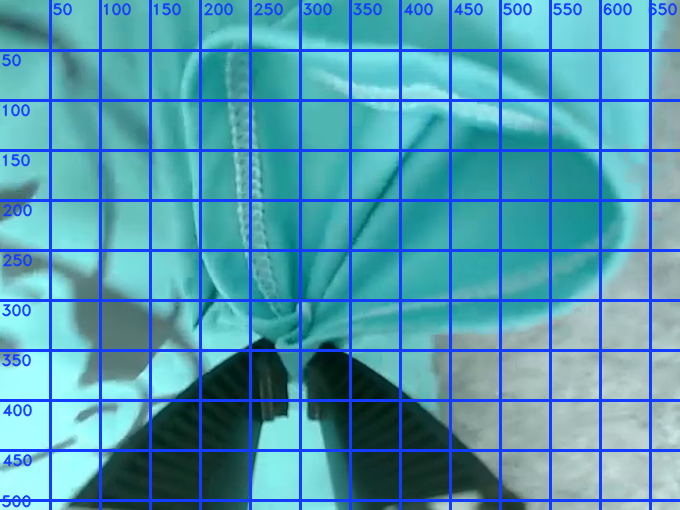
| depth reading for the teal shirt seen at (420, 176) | 133 mm. |
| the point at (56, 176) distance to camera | 127 mm. |
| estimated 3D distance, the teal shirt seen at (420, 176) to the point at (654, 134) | 58 mm. |
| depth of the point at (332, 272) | 134 mm. |
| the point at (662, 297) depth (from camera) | 156 mm. |
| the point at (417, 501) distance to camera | 81 mm. |
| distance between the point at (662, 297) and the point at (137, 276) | 145 mm. |
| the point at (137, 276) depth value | 137 mm. |
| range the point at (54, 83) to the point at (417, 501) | 115 mm. |
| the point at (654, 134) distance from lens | 134 mm. |
